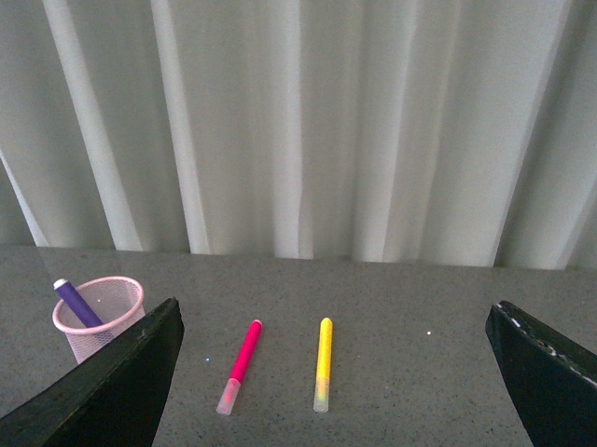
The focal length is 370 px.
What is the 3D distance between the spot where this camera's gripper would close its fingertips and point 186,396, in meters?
0.378

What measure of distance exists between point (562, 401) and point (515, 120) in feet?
1.729

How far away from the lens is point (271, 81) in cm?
54.1

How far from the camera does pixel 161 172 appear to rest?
0.653 m

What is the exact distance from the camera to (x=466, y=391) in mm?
415

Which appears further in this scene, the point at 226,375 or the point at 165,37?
the point at 165,37

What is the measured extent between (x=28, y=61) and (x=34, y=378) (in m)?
0.469

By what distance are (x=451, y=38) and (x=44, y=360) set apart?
67.7 cm

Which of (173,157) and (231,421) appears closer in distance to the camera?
(231,421)

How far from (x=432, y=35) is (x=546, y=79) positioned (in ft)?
0.506

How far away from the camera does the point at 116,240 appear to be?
68.4 centimetres

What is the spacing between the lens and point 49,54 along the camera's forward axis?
0.572m

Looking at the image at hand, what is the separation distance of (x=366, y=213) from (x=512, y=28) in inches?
12.66

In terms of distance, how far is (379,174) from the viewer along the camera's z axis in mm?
584

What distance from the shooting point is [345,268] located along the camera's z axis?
0.636 m

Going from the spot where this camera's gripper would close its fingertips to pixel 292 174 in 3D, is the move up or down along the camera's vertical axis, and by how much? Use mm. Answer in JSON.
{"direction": "up", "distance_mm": 107}

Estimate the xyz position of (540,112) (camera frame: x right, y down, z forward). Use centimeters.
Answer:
(33.2, -16.0, 50.5)

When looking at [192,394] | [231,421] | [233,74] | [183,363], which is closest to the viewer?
[231,421]

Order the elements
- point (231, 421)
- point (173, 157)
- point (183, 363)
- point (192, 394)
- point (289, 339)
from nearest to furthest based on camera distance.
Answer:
point (231, 421), point (192, 394), point (183, 363), point (289, 339), point (173, 157)

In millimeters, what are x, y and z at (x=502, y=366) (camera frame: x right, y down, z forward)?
(51, 35, 93)

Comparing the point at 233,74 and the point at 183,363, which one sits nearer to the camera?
the point at 183,363

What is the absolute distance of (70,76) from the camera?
1.701 feet

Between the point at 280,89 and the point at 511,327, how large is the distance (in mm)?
503

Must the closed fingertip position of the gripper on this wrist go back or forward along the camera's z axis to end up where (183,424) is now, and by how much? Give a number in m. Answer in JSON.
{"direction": "forward", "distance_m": 0.282}

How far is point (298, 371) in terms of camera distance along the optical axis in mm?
443

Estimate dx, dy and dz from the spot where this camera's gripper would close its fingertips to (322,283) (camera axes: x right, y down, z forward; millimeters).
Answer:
(30, 67, 498)

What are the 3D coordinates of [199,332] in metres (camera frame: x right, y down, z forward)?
(-0.135, 0.142, 0.501)
